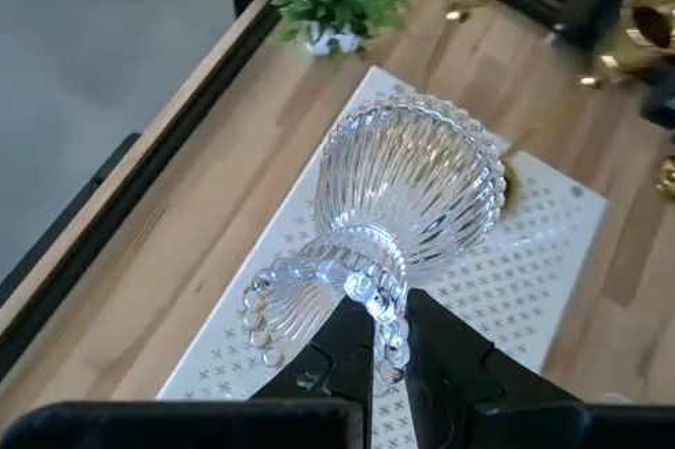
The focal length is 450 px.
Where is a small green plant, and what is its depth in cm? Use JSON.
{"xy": [310, 13], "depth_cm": 45.1}
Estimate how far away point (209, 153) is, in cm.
50.0
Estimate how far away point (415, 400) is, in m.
0.086
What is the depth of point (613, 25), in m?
0.558
